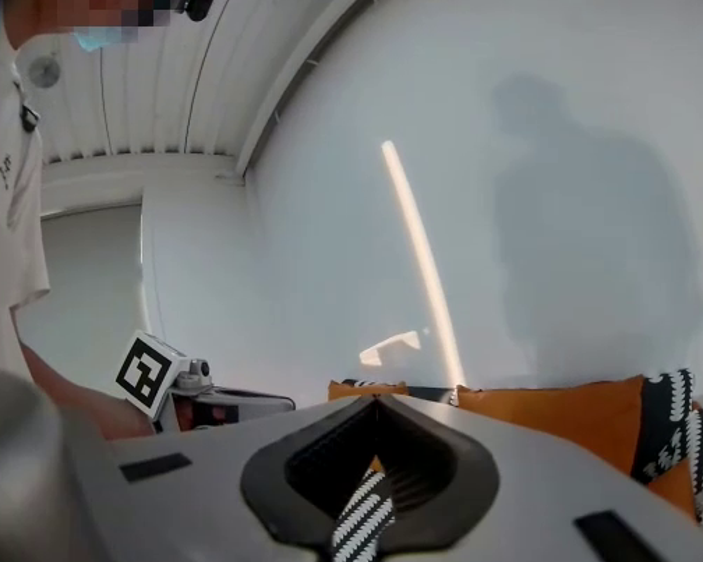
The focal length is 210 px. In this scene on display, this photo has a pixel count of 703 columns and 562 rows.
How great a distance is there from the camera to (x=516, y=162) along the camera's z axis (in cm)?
46.0

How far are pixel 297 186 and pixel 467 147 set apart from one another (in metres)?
1.122

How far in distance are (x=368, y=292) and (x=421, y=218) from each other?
426 mm

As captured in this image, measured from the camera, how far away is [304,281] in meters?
1.439

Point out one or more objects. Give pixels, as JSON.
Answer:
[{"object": "black-and-white patterned cushion", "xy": [695, 462]}]

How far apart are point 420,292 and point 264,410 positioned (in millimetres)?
693

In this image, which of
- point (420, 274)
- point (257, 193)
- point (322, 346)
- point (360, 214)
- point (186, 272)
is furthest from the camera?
point (257, 193)

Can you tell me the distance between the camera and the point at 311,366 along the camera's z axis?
155.7 cm

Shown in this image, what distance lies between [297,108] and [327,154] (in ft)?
2.174

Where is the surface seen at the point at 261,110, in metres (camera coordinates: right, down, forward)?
(-0.769, -1.378, 1.424)

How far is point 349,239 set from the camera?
105.4cm

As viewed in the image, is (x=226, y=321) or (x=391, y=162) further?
(x=226, y=321)

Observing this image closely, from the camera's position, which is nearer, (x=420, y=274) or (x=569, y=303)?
(x=569, y=303)

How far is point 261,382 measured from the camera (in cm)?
175.4

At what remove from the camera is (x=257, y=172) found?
1.947 meters

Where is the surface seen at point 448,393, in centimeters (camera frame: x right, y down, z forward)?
(37.1, 44.6, 70.7)

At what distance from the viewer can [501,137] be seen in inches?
18.78

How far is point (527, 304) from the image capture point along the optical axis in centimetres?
49.4
